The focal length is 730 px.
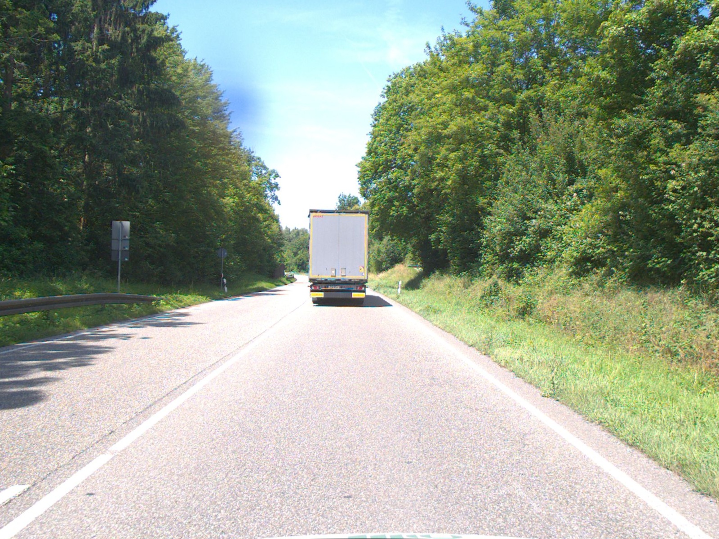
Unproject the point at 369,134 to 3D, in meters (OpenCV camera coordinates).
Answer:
(0.80, -10.42, 58.96)

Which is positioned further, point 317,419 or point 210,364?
point 210,364

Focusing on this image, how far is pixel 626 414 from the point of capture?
7.08 meters

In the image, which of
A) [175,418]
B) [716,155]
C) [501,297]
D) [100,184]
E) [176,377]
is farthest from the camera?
[100,184]

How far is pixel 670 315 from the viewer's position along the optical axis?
14.9 m

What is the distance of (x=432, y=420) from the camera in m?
7.59

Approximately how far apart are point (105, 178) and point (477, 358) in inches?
1125

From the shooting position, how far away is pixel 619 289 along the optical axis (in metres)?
19.2

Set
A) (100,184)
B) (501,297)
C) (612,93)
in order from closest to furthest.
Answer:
1. (612,93)
2. (501,297)
3. (100,184)

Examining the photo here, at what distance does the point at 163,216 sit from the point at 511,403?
36.1m

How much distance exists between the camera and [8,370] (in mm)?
10920

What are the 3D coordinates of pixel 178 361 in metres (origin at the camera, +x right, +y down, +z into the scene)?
(-3.06, 1.48, 12.27)

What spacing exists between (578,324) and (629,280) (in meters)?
1.96

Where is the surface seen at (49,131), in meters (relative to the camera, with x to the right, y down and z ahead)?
(-12.40, -5.25, 29.15)

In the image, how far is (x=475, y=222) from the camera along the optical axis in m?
41.9

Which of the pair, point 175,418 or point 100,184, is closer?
point 175,418

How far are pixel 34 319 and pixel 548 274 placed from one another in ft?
54.0

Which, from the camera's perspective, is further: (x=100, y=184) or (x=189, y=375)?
(x=100, y=184)

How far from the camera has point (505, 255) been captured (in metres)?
32.8

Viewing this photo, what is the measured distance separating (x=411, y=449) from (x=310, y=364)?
5.97 metres

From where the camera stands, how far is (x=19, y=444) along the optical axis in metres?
6.39

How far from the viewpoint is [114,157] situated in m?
30.6

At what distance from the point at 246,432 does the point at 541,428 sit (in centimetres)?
295
